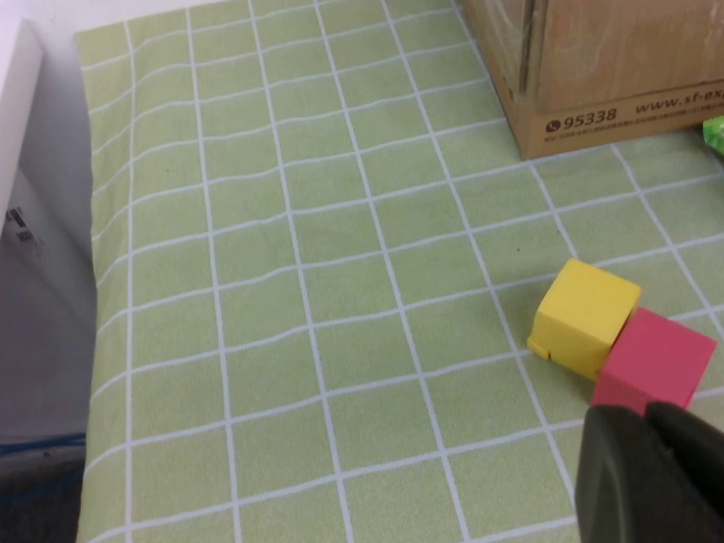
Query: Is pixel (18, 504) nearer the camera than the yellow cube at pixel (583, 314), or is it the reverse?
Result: yellow cube at pixel (583, 314)
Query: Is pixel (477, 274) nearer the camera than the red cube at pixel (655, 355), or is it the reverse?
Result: red cube at pixel (655, 355)
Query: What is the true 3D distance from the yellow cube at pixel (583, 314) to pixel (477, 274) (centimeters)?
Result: 7.6
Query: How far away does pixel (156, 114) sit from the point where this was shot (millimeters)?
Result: 491
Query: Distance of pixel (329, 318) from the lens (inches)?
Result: 14.7
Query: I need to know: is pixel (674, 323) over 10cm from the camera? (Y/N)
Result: Y
